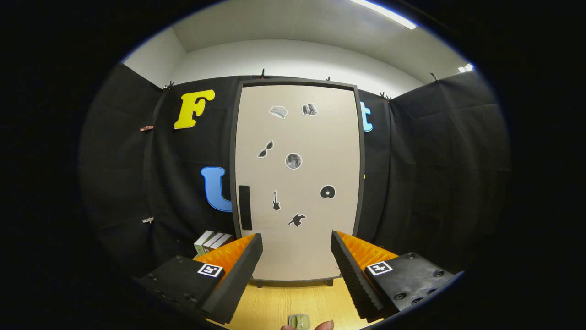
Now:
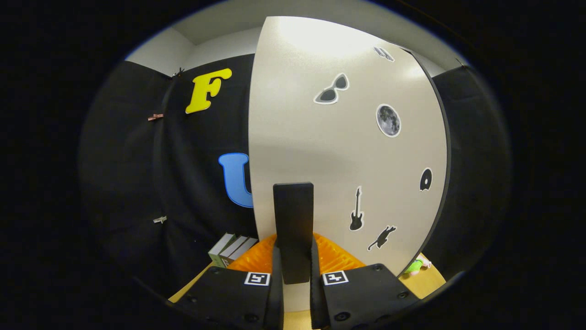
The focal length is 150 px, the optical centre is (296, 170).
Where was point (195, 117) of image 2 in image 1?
[181, 132]
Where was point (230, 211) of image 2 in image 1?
[209, 215]
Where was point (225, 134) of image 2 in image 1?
[206, 150]
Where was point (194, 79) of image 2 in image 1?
[182, 96]
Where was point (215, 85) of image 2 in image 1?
[200, 105]
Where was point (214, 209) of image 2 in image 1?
[195, 211]
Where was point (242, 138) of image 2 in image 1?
[220, 155]
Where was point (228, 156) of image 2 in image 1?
[208, 169]
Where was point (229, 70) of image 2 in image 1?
[212, 92]
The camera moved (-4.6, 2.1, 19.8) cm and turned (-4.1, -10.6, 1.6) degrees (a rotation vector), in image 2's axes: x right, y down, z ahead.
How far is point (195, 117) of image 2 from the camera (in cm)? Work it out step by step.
In image 1: (181, 132)
Lens distortion: too large to triangulate
Depth: about 61.7 cm
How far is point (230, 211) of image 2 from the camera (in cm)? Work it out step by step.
In image 1: (209, 215)
Lens distortion: too large to triangulate
Depth: about 66.1 cm
